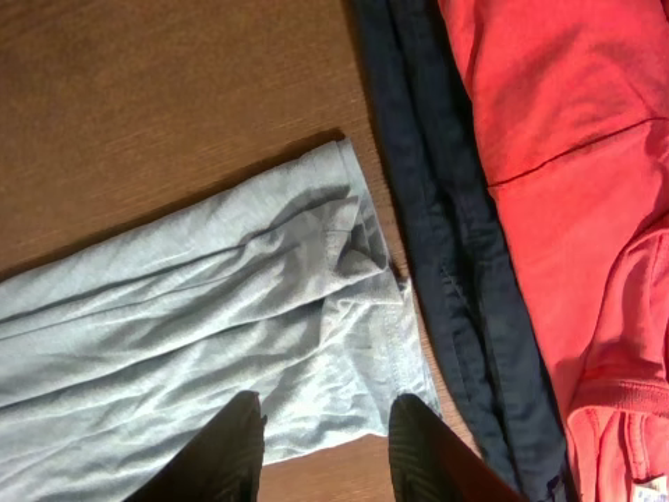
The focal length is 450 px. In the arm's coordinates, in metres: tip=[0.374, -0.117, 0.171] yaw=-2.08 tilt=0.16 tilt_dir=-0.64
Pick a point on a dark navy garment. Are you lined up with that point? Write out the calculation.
Dark navy garment: pixel (457, 251)
Going straight down, the gripper lands at: (320, 232)
Gap right in the picture ≈ 0.078 m
Gap up in the picture ≈ -0.012 m
Picture right, in the arm's axes = (cos(yaw), sin(yaw)) = (cos(-2.08), sin(-2.08)) = (-0.487, -0.873)
Picture up, in the arm's axes = (-sin(yaw), cos(yaw)) = (0.873, -0.487)
Move = gap right * picture right + gap up * picture up = 0.078 * (-0.487, -0.873) + (-0.012) * (0.873, -0.487) = (-0.048, -0.062) m
Target = tip + move = (0.374, -0.117) + (-0.048, -0.062) = (0.326, -0.179) m
Distance to move = sqrt((-0.048)^2 + (-0.062)^2) = 0.078 m
Lined up (within 0.02 m)? 0.078 >= 0.02, so no
